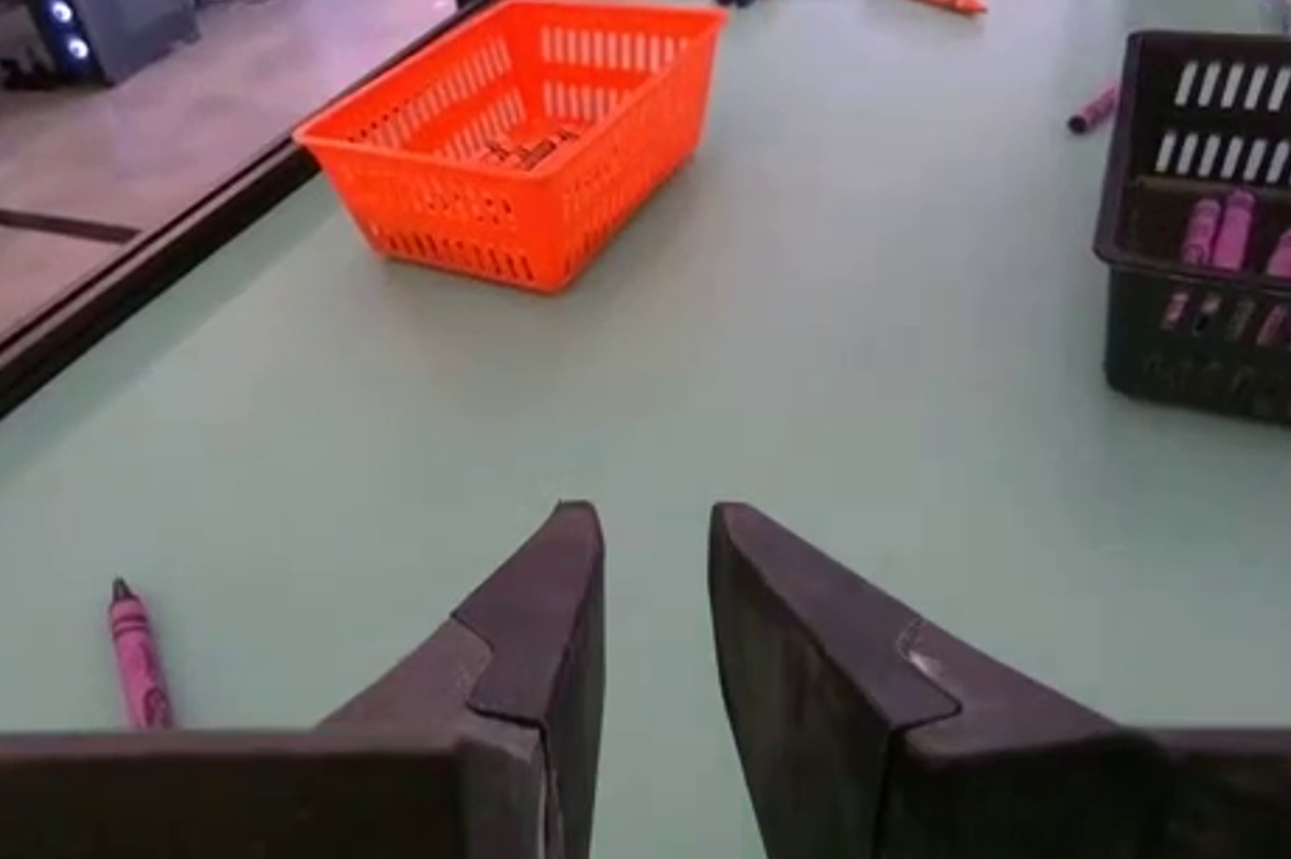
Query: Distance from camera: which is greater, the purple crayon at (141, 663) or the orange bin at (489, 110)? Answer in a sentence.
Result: Checking the purple crayon at (141, 663) against the orange bin at (489, 110), the farther from the camera turns out to be the orange bin.
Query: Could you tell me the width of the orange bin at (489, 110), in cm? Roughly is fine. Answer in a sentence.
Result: For the orange bin at (489, 110), the width is 18 cm.
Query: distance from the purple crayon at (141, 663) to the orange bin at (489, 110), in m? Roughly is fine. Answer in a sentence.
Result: The actual distance between the purple crayon at (141, 663) and the orange bin at (489, 110) is close to 0.30 m.
